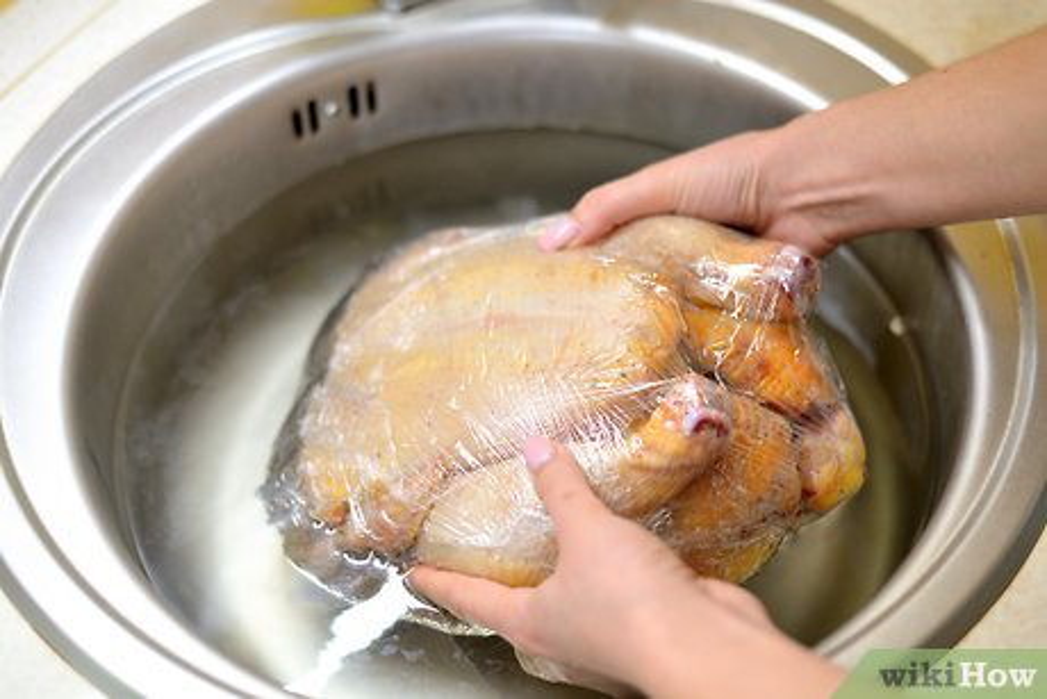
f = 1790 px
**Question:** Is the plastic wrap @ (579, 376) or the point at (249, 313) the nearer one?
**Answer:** The plastic wrap @ (579, 376).

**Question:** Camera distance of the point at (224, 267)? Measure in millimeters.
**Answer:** 1050 mm.

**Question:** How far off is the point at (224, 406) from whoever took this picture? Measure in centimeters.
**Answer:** 102.2 cm.

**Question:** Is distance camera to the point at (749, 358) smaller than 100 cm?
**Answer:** Yes.

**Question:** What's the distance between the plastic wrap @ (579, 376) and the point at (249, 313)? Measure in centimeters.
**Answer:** 29.0 cm.

